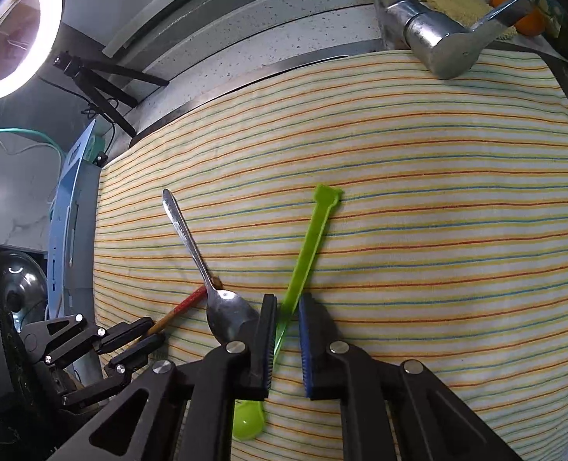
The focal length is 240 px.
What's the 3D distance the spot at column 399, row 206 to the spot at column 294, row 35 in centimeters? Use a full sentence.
The distance of the spot at column 399, row 206 from the spot at column 294, row 35 is about 25.7 centimetres.
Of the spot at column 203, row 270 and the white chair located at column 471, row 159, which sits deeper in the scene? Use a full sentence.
This image doesn't seem to have a white chair in it.
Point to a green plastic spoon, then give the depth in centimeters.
column 307, row 249, 12.5 centimetres
